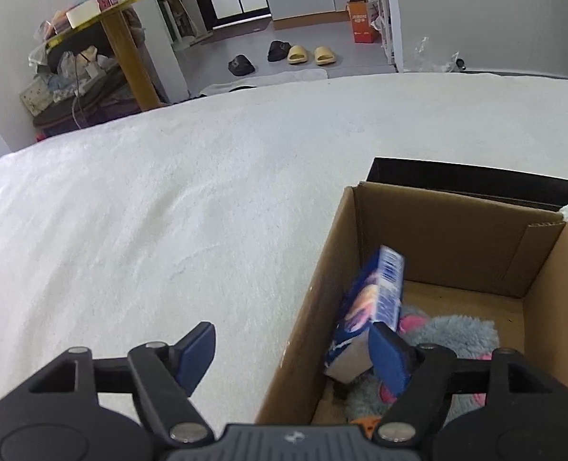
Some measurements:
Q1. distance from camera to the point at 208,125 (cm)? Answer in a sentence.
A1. From where the picture was taken, the point at 208,125 is about 56.3 centimeters away.

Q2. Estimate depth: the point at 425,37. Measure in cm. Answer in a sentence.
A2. From the look of it, the point at 425,37 is 121.1 centimeters from the camera.

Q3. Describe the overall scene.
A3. A gripper with dark jaws and blue tips is in front of a large surface covered in white cloth. On the cloth is an open cardboard box holding fluffy grey items and a printed package. In the background, two pairs of footwear sit on the floor, with a cluttered area and a wooden table leg at the upper left.

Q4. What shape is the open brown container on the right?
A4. It is a rectangular box with straight sides.

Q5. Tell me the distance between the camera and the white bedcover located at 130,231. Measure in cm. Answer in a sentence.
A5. The distance from the camera to the white bedcover located at 130,231 comes out to 42.6 centimeters.

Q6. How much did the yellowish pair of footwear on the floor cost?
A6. The photo can't show that.

